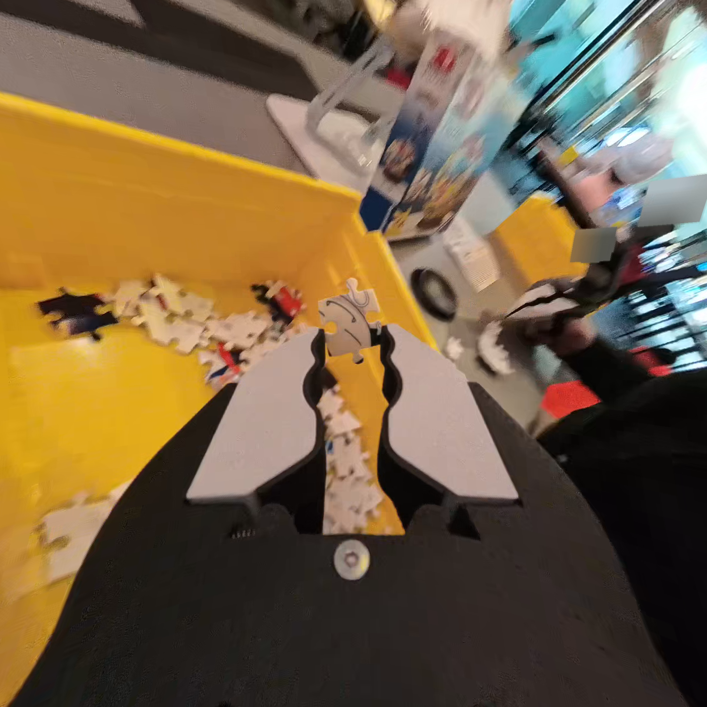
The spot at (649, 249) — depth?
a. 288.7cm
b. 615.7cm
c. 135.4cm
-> a
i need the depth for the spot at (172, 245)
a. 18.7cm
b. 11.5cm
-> a
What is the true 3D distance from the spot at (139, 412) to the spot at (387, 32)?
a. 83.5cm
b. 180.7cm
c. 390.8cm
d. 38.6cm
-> d
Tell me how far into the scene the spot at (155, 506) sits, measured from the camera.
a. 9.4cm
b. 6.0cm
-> b
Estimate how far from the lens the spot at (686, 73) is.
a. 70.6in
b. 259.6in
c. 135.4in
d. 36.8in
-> c
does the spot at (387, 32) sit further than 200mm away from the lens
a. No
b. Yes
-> b
